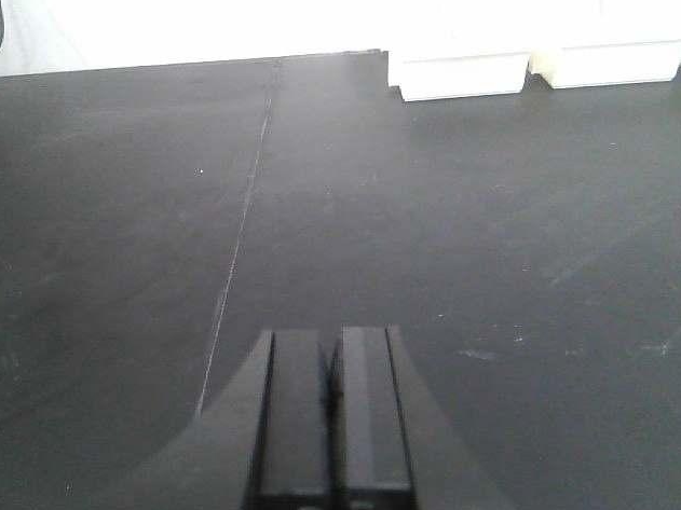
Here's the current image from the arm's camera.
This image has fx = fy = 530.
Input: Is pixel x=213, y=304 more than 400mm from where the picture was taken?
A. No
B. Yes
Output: A
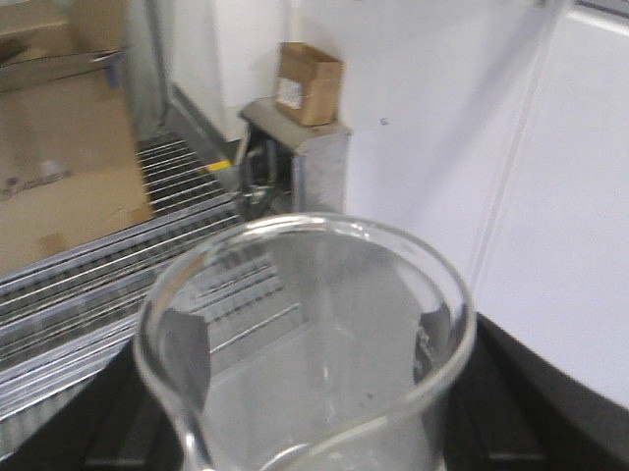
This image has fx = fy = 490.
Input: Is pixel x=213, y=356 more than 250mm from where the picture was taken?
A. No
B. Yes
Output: A
